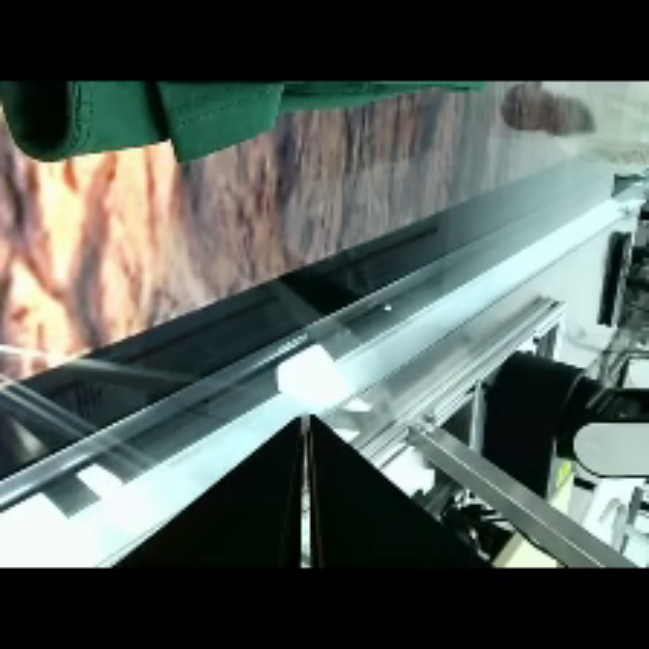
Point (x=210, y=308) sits 0.394 metres from the camera.
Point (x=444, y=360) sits 0.645 metres from the camera.
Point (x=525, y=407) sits 0.665 metres from the camera.
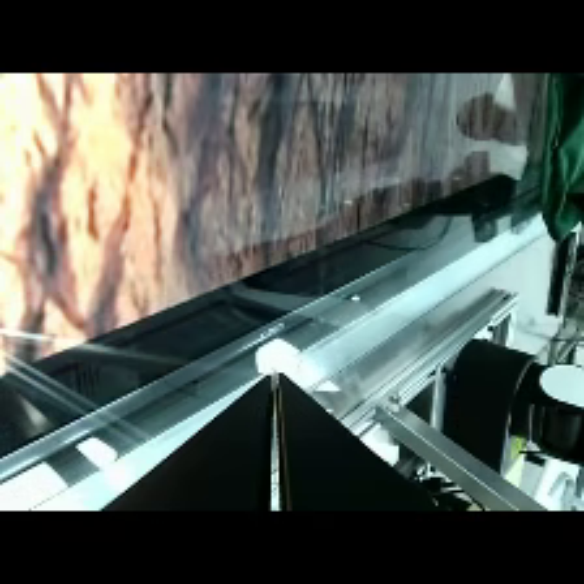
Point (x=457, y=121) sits 0.616 metres from the camera.
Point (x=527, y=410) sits 0.645 metres from the camera.
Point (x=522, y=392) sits 0.648 metres from the camera.
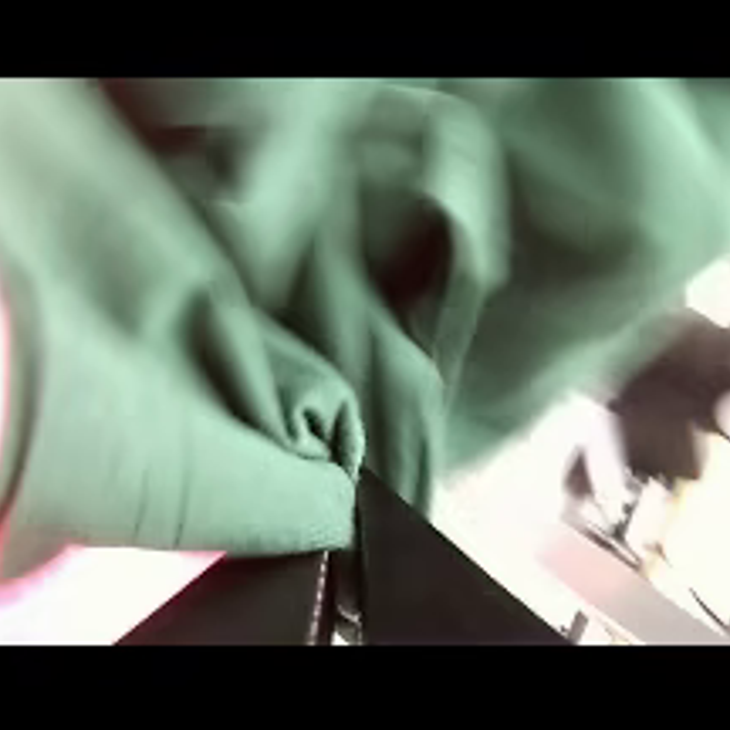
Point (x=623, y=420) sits 0.605 metres from the camera.
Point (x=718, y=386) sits 0.545 metres from the camera.
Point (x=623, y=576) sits 0.454 metres from the camera.
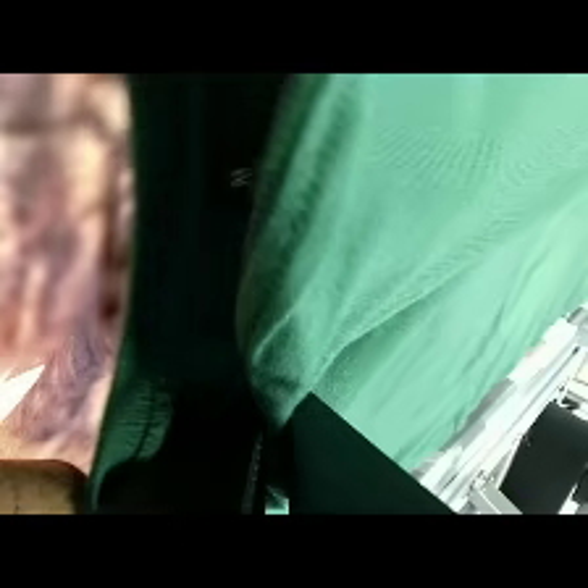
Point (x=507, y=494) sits 0.772 metres from the camera.
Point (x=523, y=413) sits 0.732 metres from the camera.
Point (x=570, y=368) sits 0.841 metres from the camera.
